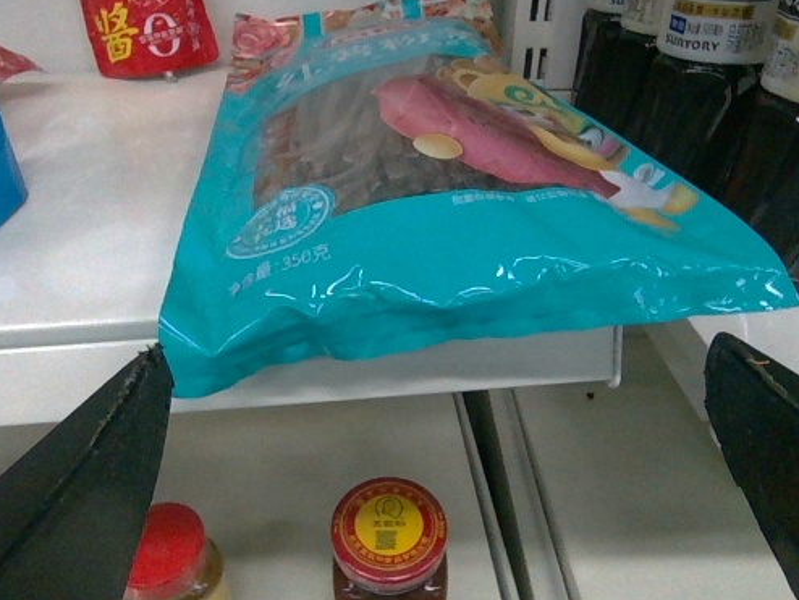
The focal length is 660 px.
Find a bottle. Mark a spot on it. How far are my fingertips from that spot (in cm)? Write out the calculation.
Where the fingertips would meet: at (433, 381), depth ≈ 10.0 cm
Bottle: at (387, 523), depth ≈ 39.3 cm
Ahead = object depth − fingertip depth = 39.3 − 10.0 = 29.3 cm
Right of the fingertips ≈ -0.2 cm
Down from the fingertips ≈ 15.2 cm
Distance = √(ahead² + right² + down²) = √(29.3² + (-0.2)² + 15.2²) = 33.0 cm
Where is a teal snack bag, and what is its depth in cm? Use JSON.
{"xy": [398, 199], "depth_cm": 23.2}
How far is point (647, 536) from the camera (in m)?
0.49
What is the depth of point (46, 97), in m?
0.46
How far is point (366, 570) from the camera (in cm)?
36.9
